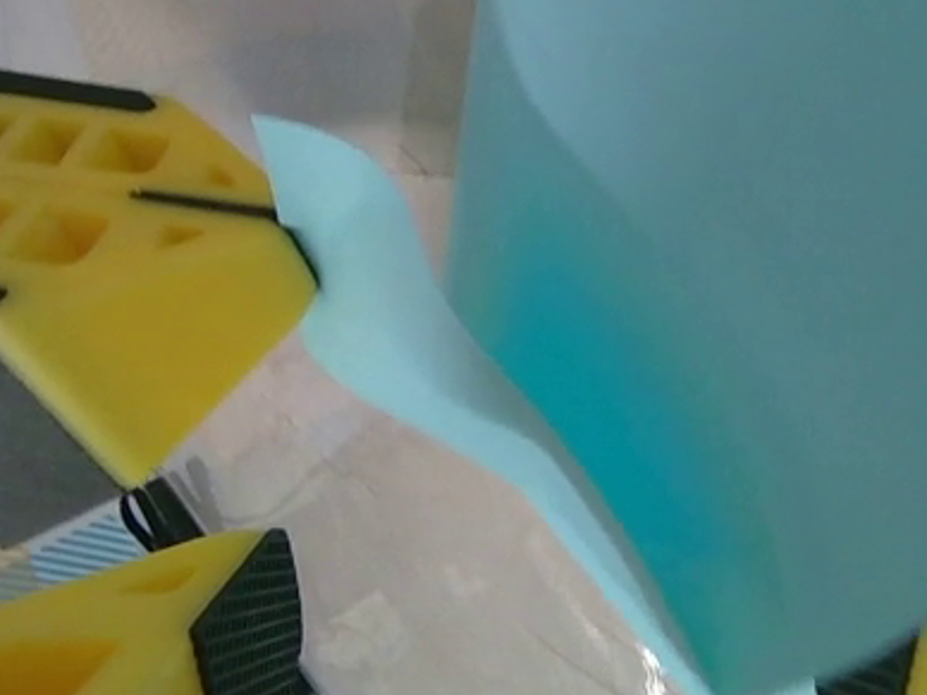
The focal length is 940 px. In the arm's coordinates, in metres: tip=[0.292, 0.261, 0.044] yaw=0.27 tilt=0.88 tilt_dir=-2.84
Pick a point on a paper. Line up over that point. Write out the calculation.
Paper: at (381, 326)
Spot straight below the gripper: (735, 450)
Error right in the picture ≈ -0.050 m
Error up in the picture ≈ -0.001 m
Picture right, in the arm's axes = (cos(yaw), sin(yaw)) = (cos(0.27), sin(0.27)) = (0.964, 0.267)
Picture up, in the arm's axes = (-sin(yaw), cos(yaw)) = (-0.267, 0.964)
Move = error right * picture right + error up * picture up = -0.050 * (0.964, 0.267) + (-0.001) * (-0.267, 0.964) = (-0.048, -0.014) m
Target = tip + move = (0.292, 0.261) + (-0.048, -0.014) = (0.244, 0.247) m
Length of the move = sqrt((-0.048)^2 + (-0.014)^2) = 0.050 m
Lined up already (within 0.02 m)? 0.050 >= 0.02, so no
